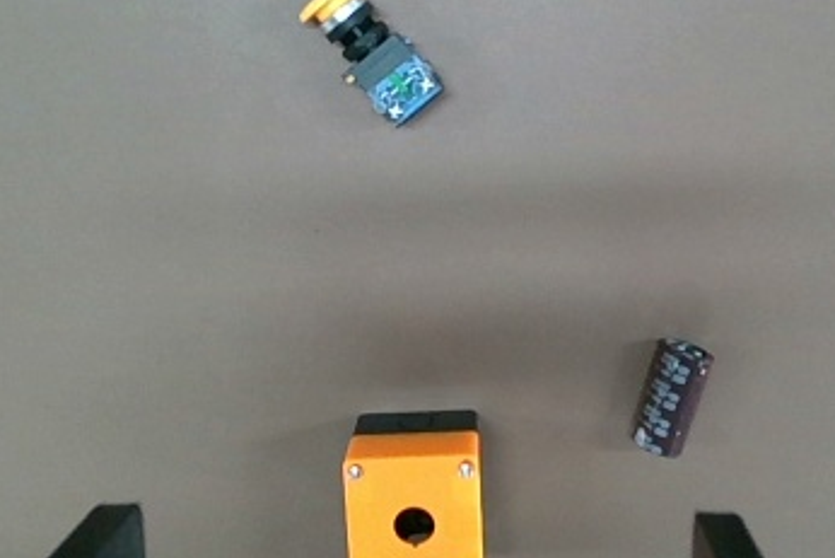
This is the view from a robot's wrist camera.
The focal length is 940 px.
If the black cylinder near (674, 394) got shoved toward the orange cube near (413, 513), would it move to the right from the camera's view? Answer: No.
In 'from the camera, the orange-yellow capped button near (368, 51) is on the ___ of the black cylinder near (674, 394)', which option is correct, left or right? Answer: Left.
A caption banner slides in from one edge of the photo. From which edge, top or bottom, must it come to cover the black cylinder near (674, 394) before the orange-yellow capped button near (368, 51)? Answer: Bottom.
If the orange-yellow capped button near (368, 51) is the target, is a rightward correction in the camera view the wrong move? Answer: Yes.
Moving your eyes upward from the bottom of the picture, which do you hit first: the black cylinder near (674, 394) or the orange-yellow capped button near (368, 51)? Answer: The black cylinder.
